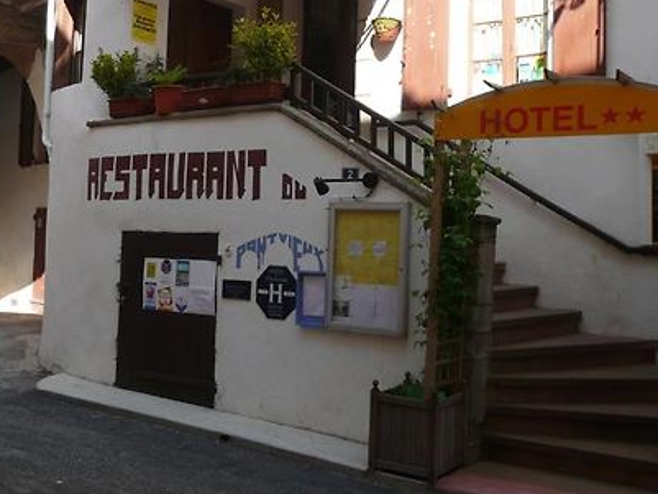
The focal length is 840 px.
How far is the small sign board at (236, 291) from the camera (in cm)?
737.5
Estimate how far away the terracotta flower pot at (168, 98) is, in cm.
811.7
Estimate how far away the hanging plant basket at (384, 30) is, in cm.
886.7
